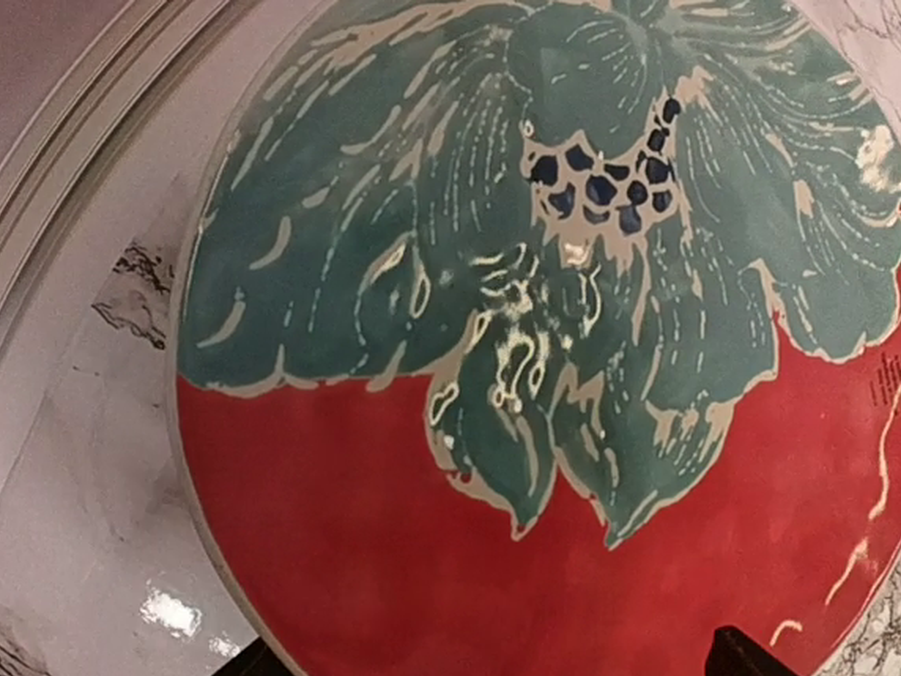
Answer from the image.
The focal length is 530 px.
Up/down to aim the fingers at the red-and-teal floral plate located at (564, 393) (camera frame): Up
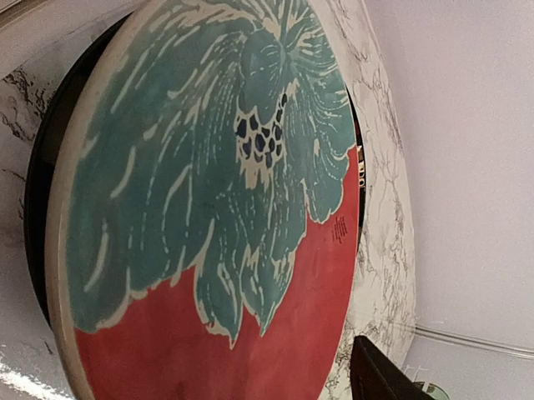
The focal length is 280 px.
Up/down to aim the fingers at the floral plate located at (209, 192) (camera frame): Up
